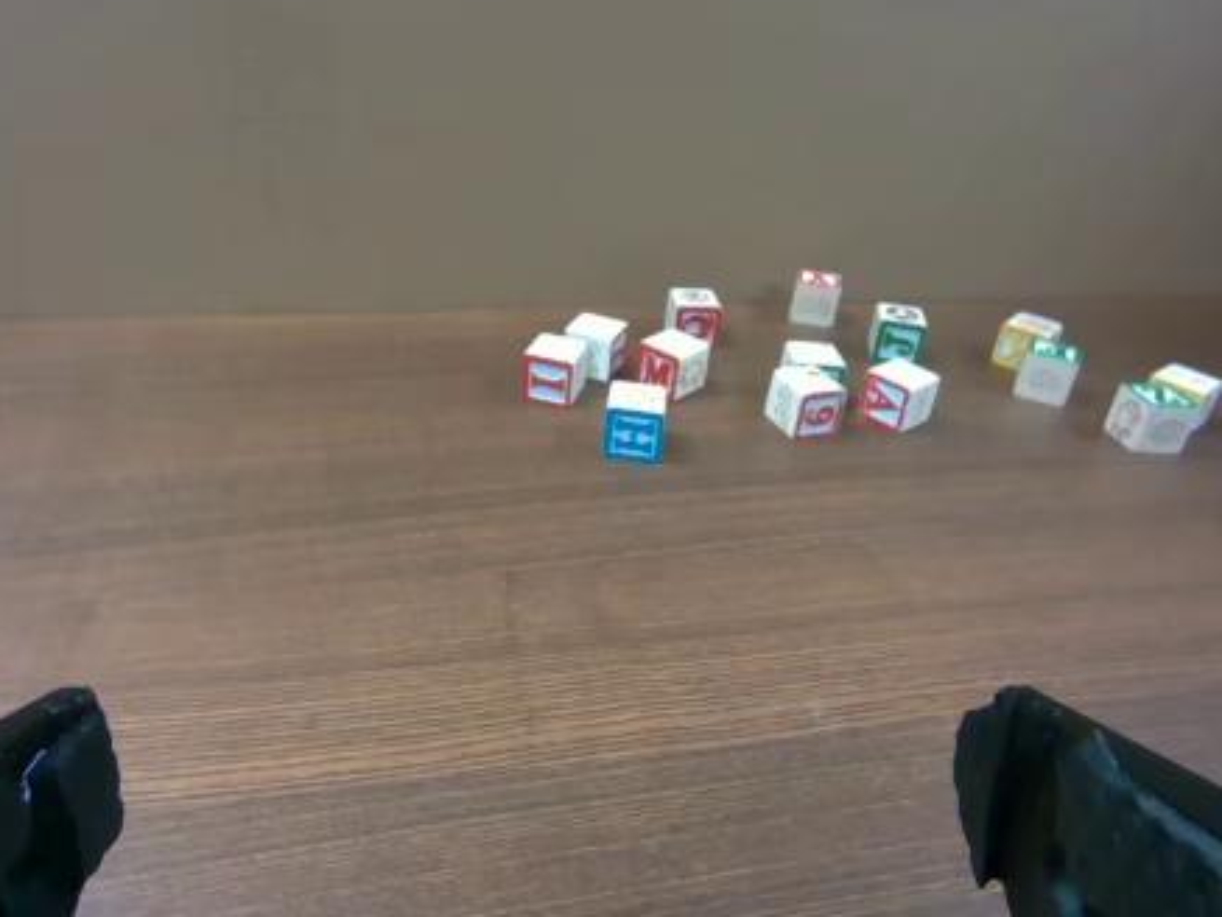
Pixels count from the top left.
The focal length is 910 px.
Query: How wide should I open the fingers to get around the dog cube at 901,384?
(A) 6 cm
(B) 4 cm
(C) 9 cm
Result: (B) 4 cm
